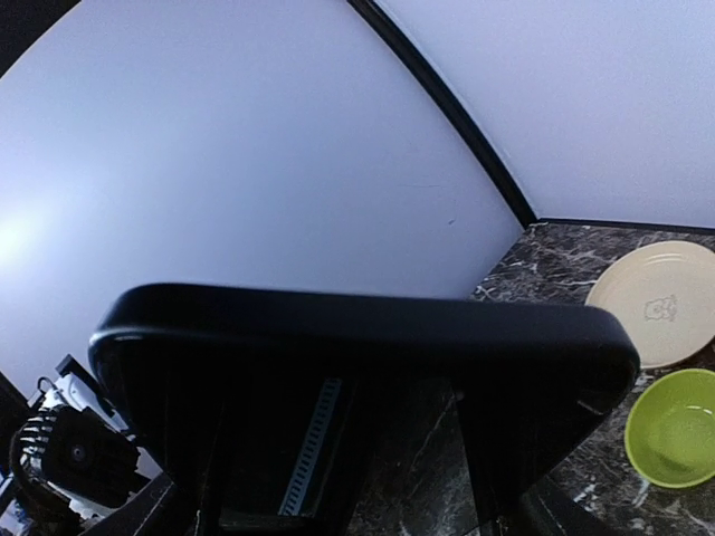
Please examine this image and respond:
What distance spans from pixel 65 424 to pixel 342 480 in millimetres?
141

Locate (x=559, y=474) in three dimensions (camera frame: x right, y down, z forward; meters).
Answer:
(0.223, 0.216, 0.321)

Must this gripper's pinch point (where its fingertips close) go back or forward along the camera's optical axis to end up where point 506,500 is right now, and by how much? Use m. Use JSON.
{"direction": "back", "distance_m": 0.025}

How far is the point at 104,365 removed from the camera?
0.148ft

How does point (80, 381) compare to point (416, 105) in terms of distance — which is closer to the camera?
point (80, 381)

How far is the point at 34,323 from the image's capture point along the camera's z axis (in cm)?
52.7

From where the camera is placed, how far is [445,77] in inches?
26.12

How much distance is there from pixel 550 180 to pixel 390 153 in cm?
30.7

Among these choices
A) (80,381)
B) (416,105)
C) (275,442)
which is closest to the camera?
(275,442)

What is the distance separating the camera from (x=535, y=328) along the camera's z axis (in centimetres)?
4.6

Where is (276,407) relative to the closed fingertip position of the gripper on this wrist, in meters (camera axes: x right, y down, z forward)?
(-0.010, -0.033, -0.043)

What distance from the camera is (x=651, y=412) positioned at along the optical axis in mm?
266

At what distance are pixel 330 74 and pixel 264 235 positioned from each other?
316 mm

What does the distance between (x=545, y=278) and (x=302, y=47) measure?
58.7 centimetres

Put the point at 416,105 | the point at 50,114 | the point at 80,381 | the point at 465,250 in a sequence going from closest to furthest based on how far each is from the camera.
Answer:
1. the point at 80,381
2. the point at 50,114
3. the point at 416,105
4. the point at 465,250

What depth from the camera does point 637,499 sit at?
0.23 metres

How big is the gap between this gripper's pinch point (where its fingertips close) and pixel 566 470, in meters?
0.36

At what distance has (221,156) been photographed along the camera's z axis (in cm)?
60.1

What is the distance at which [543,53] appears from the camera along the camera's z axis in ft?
1.44

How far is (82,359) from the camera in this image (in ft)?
1.84

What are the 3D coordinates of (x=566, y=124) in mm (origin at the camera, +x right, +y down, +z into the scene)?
(346, -227, 505)

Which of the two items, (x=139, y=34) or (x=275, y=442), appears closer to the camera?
(x=275, y=442)

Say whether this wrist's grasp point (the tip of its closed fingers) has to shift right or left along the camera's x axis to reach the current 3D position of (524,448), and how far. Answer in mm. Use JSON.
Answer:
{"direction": "right", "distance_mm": 31}

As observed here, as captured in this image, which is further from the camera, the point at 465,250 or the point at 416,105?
the point at 465,250

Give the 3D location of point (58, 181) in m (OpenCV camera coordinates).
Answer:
(-0.496, -0.151, 0.519)

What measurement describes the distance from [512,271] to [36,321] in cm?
87.7

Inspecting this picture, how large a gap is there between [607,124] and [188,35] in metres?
0.70
